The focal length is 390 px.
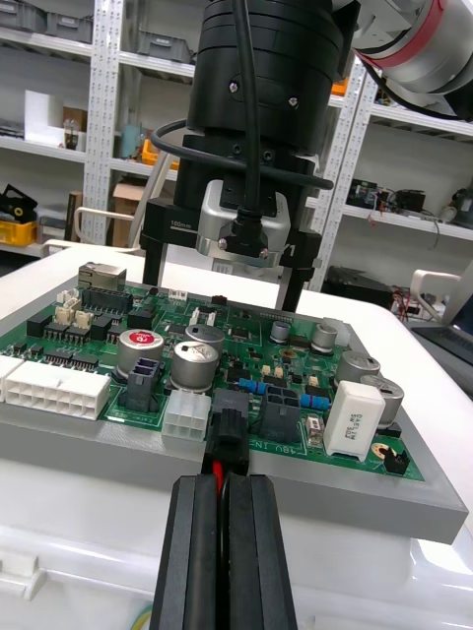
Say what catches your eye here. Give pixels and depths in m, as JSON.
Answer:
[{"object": "small black plug", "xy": [230, 434], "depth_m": 0.115}, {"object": "white multi-pin connector", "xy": [53, 395], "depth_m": 0.130}]

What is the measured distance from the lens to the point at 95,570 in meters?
0.137

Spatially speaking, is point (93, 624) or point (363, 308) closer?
point (93, 624)

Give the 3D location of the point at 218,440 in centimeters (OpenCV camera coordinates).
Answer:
(-0.4, 3.8, 11.5)

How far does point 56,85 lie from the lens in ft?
8.253

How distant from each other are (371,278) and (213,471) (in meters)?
3.096

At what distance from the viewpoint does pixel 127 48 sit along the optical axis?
2.242m

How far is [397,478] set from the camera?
5.03 inches

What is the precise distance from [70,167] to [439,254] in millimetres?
2747

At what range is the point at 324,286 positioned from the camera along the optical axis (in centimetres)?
276.9

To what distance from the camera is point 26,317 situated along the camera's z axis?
0.191m

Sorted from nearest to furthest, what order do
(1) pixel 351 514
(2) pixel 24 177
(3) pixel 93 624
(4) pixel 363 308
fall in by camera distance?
(1) pixel 351 514
(3) pixel 93 624
(4) pixel 363 308
(2) pixel 24 177

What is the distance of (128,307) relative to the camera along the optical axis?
0.219 m

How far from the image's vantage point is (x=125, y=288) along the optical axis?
25.2 centimetres

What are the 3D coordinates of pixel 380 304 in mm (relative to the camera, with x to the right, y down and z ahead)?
(1030, -62, 2692)

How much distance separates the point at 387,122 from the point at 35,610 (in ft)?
9.497

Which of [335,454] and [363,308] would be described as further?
[363,308]

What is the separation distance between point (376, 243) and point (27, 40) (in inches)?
100.53
